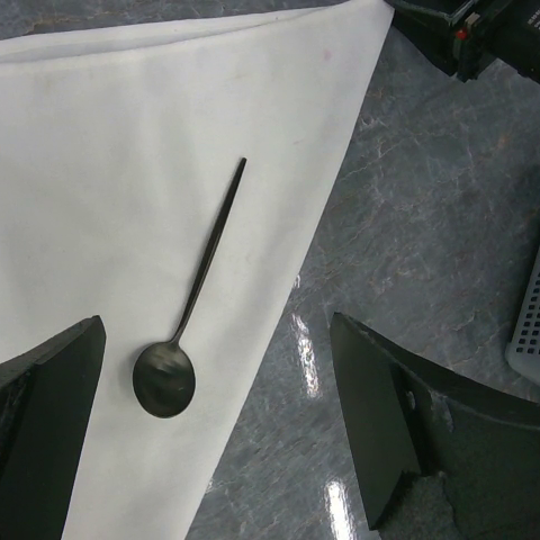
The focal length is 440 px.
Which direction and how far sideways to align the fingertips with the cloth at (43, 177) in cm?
left: 11.6 cm

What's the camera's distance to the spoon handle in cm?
34.7 cm

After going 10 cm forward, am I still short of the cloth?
yes

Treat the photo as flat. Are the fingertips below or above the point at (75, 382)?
above

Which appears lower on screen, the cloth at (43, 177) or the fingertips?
the fingertips

